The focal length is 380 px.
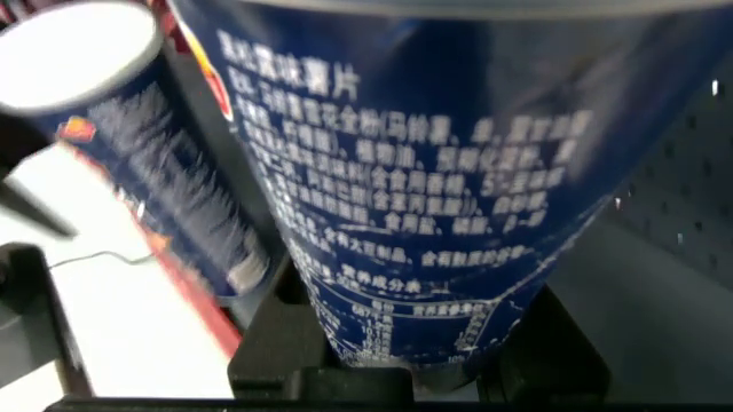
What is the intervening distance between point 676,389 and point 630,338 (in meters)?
0.037

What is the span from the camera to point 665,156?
0.866ft

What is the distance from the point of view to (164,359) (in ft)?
3.924

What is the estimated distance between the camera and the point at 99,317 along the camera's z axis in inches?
51.08

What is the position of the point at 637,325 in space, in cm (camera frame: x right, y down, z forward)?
(19.9, 8.7, 27.1)

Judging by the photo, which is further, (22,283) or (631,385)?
(22,283)

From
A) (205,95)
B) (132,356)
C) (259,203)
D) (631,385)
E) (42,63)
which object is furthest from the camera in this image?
(132,356)

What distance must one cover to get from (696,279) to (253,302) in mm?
345

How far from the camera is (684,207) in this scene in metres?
0.274

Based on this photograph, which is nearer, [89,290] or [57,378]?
[57,378]

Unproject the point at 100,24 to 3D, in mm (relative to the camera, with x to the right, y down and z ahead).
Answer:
(-102, -71, 146)

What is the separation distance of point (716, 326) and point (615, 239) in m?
0.084

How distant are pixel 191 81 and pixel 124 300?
1.152m

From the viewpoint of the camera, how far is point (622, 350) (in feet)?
0.857

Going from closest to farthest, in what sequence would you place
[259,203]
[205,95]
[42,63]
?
[42,63], [259,203], [205,95]

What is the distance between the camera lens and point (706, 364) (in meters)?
0.254

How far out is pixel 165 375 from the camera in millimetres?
1168

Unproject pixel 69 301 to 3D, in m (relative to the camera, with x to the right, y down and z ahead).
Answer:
(-1.041, 0.337, 1.331)

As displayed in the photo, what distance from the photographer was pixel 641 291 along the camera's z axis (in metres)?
0.287

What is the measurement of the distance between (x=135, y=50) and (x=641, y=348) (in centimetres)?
34.3

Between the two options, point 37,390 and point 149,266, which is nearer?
point 37,390

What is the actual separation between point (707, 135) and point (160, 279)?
148.3 centimetres

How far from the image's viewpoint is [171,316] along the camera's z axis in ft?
4.158
